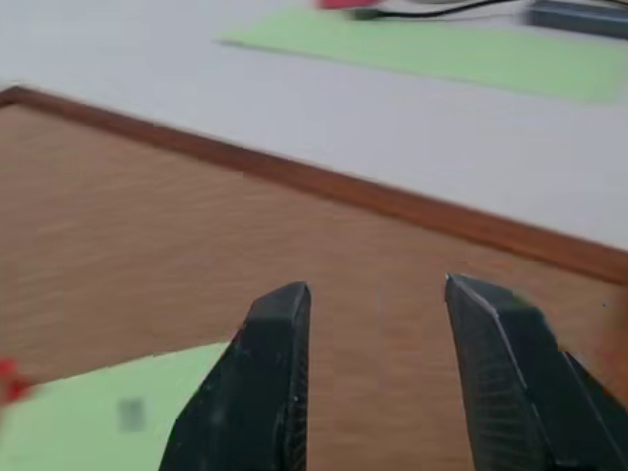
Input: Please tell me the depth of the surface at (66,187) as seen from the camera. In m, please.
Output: Close to 0.26 m.
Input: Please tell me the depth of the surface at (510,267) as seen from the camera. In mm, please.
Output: The depth is 201 mm.
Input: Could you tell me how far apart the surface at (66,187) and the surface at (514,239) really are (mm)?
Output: Best guess: 202 mm.
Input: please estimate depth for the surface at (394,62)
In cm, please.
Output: Maybe 38 cm.
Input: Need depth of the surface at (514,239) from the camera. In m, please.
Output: Estimated at 0.21 m.
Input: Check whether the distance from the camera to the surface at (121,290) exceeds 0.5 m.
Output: No.
